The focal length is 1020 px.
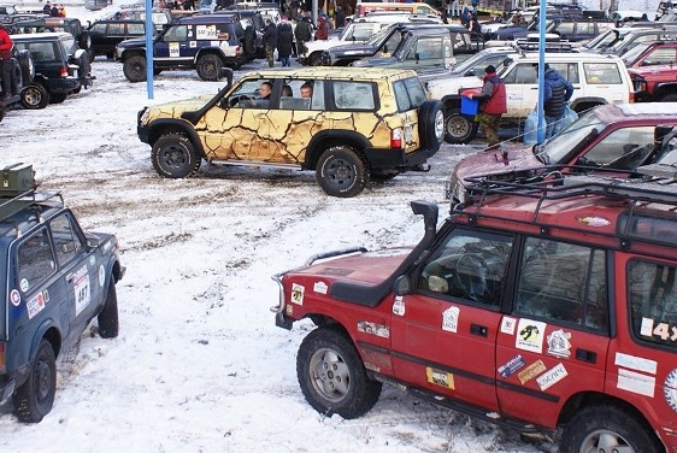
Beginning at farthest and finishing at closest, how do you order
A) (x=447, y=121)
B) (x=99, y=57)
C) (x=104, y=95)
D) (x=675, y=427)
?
1. (x=99, y=57)
2. (x=104, y=95)
3. (x=447, y=121)
4. (x=675, y=427)

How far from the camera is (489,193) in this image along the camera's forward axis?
262 inches

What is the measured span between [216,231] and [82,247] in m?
4.27

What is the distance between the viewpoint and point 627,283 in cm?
572

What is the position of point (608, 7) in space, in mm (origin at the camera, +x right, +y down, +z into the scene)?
(15055, -12192, 57001)

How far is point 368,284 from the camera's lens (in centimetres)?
712

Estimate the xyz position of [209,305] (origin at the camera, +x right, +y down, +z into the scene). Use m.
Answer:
(-1.28, 0.78, 10.03)

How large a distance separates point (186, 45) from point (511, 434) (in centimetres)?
2206

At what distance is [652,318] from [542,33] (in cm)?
983

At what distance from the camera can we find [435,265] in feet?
22.0

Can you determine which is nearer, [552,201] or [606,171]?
[552,201]

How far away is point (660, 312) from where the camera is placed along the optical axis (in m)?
5.59

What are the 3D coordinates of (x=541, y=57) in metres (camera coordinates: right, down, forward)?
(2.95, -2.46, 14.84)

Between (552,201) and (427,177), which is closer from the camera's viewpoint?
(552,201)

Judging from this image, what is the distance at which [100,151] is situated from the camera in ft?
59.0

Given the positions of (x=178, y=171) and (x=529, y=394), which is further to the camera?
(x=178, y=171)

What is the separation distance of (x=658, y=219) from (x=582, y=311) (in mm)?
686

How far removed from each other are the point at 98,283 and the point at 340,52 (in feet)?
54.7

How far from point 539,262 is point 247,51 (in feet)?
76.7

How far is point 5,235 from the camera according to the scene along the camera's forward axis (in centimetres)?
710

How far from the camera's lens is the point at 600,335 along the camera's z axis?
229 inches

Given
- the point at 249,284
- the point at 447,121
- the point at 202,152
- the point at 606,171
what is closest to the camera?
the point at 606,171

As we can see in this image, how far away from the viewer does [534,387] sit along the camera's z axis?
614 centimetres
